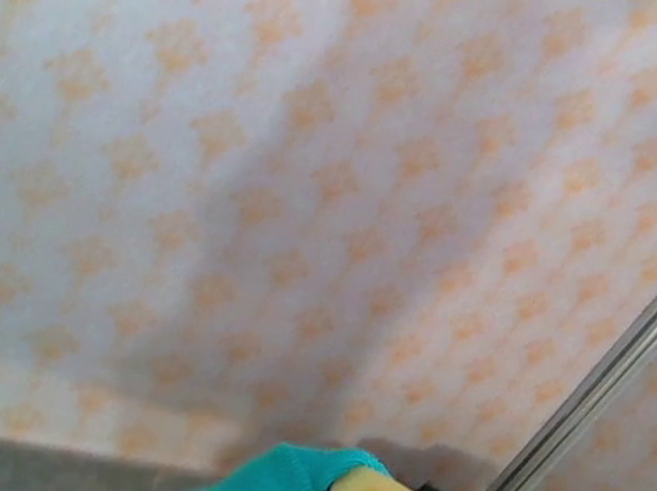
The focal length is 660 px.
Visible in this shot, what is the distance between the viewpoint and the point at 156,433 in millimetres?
849

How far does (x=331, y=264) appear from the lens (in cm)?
78.3

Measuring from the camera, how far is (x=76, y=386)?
2.551ft

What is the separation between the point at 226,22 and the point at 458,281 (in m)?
0.44

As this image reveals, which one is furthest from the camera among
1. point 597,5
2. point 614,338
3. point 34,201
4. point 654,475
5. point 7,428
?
point 614,338

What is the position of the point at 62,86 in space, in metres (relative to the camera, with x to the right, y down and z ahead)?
(-0.243, -0.146, 0.595)

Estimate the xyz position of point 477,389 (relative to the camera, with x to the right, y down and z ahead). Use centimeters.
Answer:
(22.0, 21.4, 97.3)

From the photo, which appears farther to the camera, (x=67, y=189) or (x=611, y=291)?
(x=611, y=291)

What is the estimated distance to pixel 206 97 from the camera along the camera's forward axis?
2.092 feet

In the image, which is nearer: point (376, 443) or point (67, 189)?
point (67, 189)

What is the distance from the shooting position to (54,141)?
0.62 m

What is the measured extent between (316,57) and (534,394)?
645mm

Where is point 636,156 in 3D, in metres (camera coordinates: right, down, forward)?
(0.375, -0.109, 0.815)

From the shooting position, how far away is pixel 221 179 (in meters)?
0.69

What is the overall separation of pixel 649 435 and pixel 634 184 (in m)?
0.37

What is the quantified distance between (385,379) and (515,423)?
0.27 metres

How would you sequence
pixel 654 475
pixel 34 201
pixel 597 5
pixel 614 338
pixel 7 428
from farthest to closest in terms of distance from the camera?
1. pixel 614 338
2. pixel 654 475
3. pixel 7 428
4. pixel 597 5
5. pixel 34 201

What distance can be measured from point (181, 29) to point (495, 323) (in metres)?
0.57

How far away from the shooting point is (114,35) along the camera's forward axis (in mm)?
584

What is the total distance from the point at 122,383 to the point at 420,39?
1.722 ft

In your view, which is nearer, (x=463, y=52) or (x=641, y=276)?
(x=463, y=52)

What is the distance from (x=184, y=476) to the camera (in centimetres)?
88.3

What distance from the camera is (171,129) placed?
64.4cm
